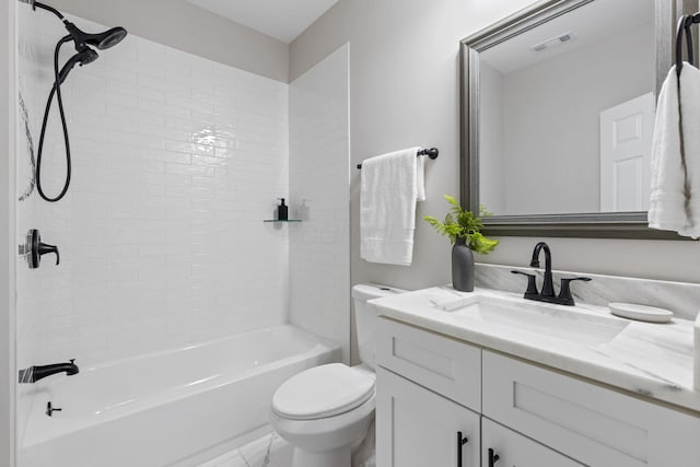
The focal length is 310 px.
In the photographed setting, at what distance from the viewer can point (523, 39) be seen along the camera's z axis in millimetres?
1188

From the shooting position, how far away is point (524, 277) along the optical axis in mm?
1157

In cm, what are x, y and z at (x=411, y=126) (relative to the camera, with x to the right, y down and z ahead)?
(32, -55, 161)

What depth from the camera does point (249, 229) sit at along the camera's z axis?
2365mm

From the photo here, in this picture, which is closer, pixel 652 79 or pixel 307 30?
pixel 652 79

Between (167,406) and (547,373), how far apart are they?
155 cm

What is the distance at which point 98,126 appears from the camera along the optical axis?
1.78 m

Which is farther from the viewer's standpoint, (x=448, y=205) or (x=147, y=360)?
(x=147, y=360)

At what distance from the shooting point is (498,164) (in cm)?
128

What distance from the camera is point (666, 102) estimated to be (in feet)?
2.40

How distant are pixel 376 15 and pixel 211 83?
1.19 metres

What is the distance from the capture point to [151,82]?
6.39 ft

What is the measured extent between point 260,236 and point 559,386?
2.12 metres

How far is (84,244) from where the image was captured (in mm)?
1743

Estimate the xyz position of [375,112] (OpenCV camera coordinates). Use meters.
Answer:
(0.15, -0.70, 1.82)

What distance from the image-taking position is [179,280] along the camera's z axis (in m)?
2.06

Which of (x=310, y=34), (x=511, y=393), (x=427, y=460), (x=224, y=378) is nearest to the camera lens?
(x=511, y=393)

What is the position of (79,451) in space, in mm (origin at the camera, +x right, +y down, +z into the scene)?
(-1072, 862, 1242)

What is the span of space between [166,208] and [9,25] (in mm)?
1298

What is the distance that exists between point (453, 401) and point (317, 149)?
6.07 feet

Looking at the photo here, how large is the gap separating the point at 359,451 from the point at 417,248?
1.10m

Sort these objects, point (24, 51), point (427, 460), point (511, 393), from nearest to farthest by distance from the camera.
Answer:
point (511, 393)
point (427, 460)
point (24, 51)

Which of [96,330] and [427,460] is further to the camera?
[96,330]
